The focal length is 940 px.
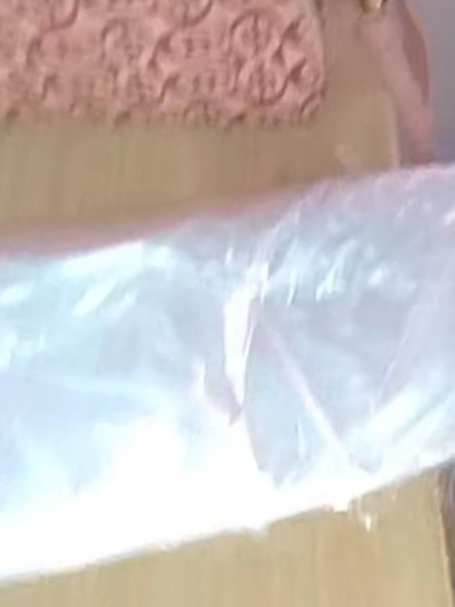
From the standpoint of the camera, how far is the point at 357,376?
38.7 centimetres

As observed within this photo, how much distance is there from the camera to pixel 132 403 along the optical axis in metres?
0.385

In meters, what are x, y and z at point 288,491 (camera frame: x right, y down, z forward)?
(0.024, 0.070, 0.375)

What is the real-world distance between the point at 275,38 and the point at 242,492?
0.194 metres

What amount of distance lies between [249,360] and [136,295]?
5.5 cm

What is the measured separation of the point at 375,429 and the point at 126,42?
19.7cm

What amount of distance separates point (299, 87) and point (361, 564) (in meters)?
0.214

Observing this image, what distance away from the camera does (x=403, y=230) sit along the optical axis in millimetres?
405

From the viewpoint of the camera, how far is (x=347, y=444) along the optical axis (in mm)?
377

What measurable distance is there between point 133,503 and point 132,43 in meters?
0.194

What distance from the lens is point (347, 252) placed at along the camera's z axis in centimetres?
40.4

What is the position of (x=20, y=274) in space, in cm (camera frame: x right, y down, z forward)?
(-8.7, -1.3, 40.9)

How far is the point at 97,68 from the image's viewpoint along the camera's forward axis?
43.5 centimetres

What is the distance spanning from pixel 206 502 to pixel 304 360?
0.066m

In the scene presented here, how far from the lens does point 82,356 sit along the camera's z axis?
0.393m

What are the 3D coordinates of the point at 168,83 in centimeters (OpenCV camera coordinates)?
(-2.9, -10.5, 44.3)

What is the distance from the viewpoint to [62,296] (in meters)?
0.403

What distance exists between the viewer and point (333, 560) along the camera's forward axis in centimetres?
41.1
